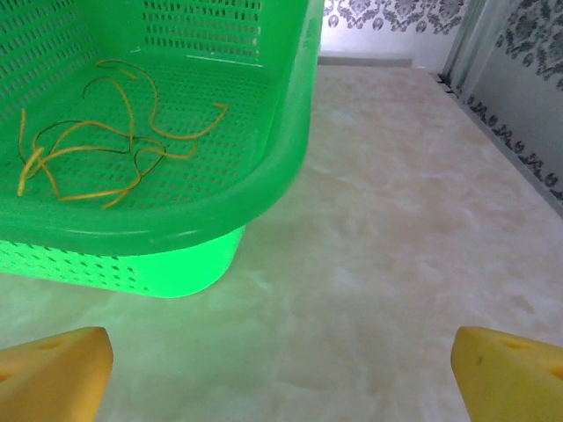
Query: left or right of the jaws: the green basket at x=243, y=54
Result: Left.
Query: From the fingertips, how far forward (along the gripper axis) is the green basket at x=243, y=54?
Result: ~36.5cm.
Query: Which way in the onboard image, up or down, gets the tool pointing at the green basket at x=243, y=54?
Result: Up.
